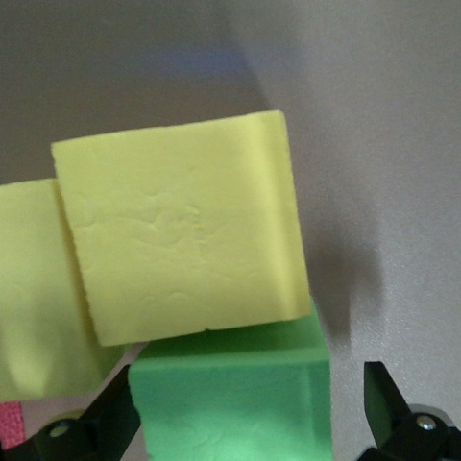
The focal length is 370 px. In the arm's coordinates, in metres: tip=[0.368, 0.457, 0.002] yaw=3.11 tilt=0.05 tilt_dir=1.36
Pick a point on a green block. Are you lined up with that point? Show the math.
Green block: pixel (237, 394)
Going straight down, the gripper lands at: (255, 367)
Offset right in the picture ≈ -0.002 m
Offset up in the picture ≈ 0.021 m (measured in the arm's xy plane; from this camera angle, the point appears below the landing spot)
Picture right, in the arm's axes = (cos(yaw), sin(yaw)) = (cos(3.11), sin(3.11)) = (-1.000, 0.032)
Picture up, in the arm's axes = (-sin(yaw), cos(yaw)) = (-0.032, -1.000)
Move = offset right × picture right + offset up × picture up = -0.002 × (-1.000, 0.032) + 0.021 × (-0.032, -1.000) = (0.001, -0.021) m
New position = tip + move = (0.368, 0.457) + (0.001, -0.021) = (0.369, 0.436) m
Length of the move = √(0.001² + (-0.021)²) = 0.021 m
Lined up (within 0.02 m)? 0.021 ≥ 0.02, so no
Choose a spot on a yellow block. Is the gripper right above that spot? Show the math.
Yellow block: pixel (182, 211)
Going straight down, the gripper lands at: (255, 367)
Offset right in the picture ≈ -0.014 m
Offset up in the picture ≈ 0.075 m
Picture right, in the arm's axes = (cos(yaw), sin(yaw)) = (cos(3.11), sin(3.11)) = (-1.000, 0.032)
Picture up, in the arm's axes = (-sin(yaw), cos(yaw)) = (-0.032, -1.000)
Move = offset right × picture right + offset up × picture up = -0.014 × (-1.000, 0.032) + 0.075 × (-0.032, -1.000) = (0.012, -0.075) m
New position = tip + move = (0.368, 0.457) + (0.012, -0.075) = (0.380, 0.382) m
Length of the move = √(0.012² + (-0.075)²) = 0.076 m
Lined up (within 0.02 m)? 0.076 ≥ 0.02, so no
